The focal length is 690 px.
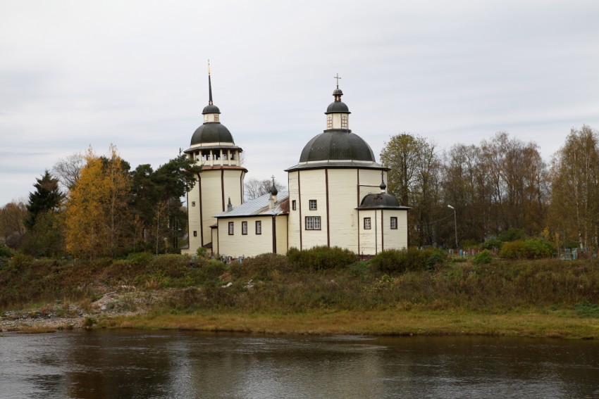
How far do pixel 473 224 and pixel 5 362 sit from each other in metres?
42.8

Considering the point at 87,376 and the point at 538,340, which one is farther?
the point at 538,340

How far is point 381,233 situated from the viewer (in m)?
41.4

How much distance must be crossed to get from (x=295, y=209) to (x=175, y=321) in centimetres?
1376

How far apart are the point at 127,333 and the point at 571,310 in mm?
19929

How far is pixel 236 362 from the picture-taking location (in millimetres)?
23984

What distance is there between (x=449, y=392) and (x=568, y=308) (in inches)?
581

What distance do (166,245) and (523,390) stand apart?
3622cm

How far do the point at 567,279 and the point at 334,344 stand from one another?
1326 centimetres

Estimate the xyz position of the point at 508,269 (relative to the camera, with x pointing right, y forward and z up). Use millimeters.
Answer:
(10838, 36000, -3619)

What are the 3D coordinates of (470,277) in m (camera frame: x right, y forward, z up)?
(8.73, 35.47, -4.00)

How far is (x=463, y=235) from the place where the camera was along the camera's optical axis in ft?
193

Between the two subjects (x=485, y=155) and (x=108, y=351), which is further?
(x=485, y=155)

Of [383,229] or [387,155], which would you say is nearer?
[383,229]

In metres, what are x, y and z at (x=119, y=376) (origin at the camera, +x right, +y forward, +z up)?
(-5.70, 21.97, -5.60)

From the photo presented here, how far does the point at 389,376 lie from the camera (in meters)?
21.3

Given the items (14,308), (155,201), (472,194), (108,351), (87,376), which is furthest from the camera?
(472,194)

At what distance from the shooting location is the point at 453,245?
5788 cm

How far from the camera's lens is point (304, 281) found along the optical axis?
38.5 meters

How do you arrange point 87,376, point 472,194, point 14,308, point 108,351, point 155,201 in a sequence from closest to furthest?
point 87,376 < point 108,351 < point 14,308 < point 155,201 < point 472,194

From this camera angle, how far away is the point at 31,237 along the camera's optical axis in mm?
53000

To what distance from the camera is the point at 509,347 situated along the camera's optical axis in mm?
25344

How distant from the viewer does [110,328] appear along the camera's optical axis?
107 feet
